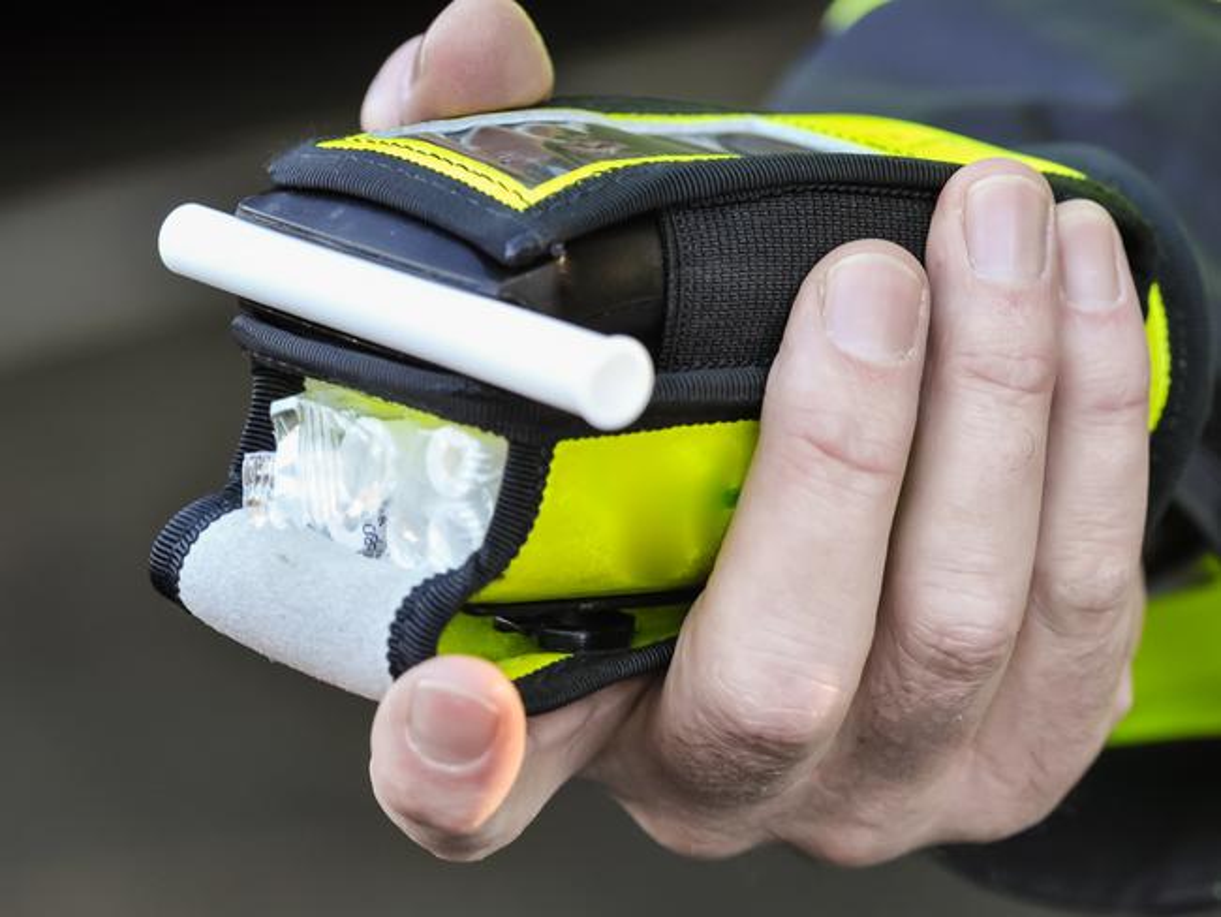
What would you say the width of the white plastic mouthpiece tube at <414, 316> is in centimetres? 0.9 centimeters
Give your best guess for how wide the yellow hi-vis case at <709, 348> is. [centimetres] 7.5 centimeters
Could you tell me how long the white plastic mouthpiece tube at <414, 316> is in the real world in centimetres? 6.7 centimeters
